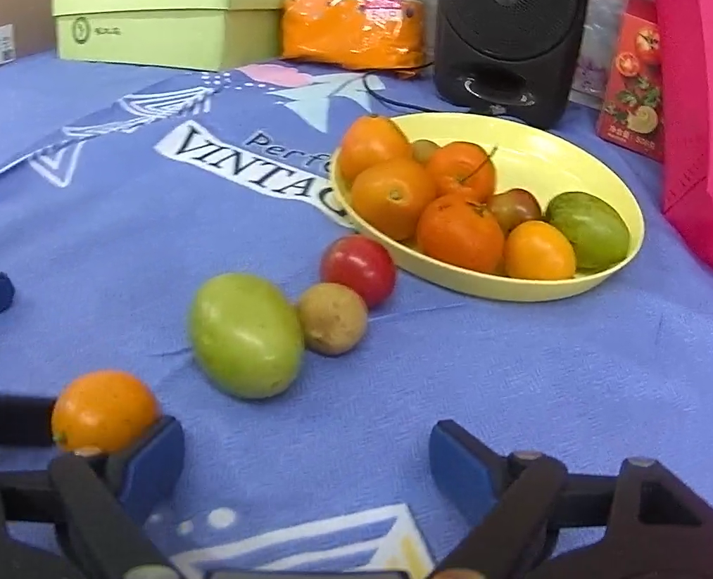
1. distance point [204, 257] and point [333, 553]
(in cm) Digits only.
14.3
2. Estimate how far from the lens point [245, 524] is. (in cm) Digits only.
12.8
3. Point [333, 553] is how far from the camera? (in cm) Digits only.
12.3
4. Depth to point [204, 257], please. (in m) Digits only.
0.223
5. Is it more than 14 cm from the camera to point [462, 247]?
Yep
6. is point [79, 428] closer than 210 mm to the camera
Yep
